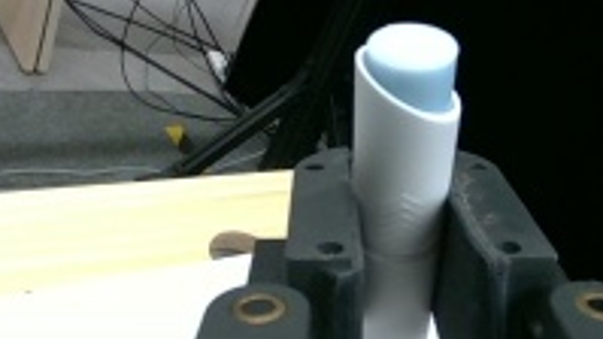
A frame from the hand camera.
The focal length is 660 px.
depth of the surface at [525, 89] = 48 inches
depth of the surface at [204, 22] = 86 inches
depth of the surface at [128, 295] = 15 inches
